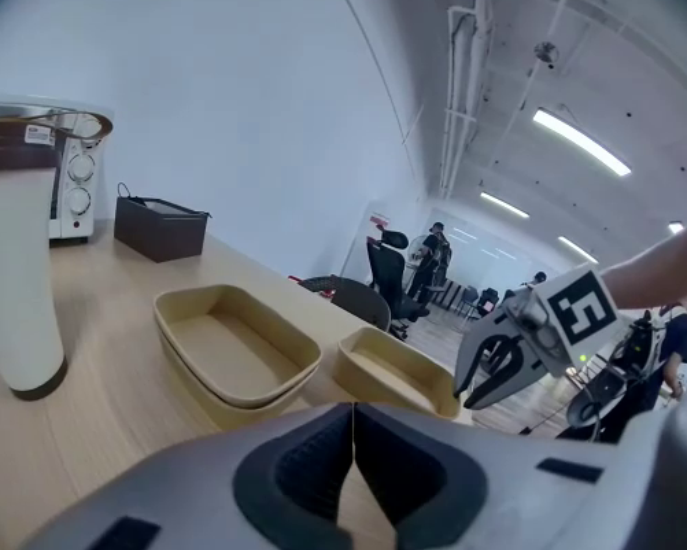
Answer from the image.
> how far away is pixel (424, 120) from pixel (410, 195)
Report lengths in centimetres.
122.2 centimetres
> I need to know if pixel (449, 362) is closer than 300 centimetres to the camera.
Yes
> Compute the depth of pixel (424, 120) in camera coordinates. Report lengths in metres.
Roughly 2.361 metres.
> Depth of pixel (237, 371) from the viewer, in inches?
It's about 7.1 inches away.
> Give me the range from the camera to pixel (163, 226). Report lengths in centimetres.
32.2 centimetres.
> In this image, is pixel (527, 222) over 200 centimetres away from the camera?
Yes
